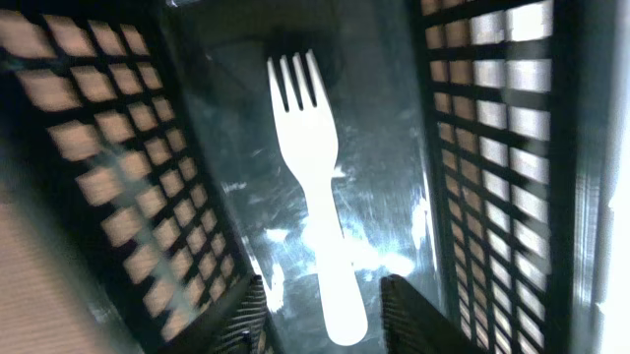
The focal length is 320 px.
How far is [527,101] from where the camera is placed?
0.267ft

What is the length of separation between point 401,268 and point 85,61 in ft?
0.543

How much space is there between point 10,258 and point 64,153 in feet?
0.486

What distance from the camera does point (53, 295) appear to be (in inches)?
6.99

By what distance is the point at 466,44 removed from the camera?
0.327 feet

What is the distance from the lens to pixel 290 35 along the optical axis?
0.134 metres

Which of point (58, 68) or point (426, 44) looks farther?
point (426, 44)

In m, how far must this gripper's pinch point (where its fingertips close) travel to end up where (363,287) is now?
0.094

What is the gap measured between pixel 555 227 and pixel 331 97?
0.096m

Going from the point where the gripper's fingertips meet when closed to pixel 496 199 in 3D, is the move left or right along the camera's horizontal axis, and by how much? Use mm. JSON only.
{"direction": "right", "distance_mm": 61}

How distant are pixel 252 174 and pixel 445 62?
94 mm

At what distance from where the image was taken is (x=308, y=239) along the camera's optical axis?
0.544 feet

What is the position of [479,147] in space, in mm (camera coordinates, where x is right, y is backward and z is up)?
(55, -109, 10)

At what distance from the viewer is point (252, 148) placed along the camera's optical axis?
14.8 centimetres

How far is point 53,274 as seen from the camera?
173 mm

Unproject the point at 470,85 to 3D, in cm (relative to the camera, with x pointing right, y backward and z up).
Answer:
(5.0, -10.4, 3.0)

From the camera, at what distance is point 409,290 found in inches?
3.12

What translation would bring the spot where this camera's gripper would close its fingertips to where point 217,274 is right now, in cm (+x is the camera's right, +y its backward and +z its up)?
(-4.1, -3.9, -0.7)

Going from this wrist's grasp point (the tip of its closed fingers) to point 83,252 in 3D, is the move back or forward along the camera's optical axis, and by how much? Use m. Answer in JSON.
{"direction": "back", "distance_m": 0.020}

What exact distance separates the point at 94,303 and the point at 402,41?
142 millimetres

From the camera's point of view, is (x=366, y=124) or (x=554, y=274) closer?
(x=554, y=274)

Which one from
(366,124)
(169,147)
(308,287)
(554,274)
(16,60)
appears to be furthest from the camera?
(308,287)

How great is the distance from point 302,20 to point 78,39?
0.264 ft

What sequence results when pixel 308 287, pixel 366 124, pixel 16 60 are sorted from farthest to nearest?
pixel 308 287
pixel 366 124
pixel 16 60

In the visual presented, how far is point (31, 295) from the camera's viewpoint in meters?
0.177

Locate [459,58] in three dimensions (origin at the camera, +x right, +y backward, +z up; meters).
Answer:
(0.047, -0.106, 0.040)
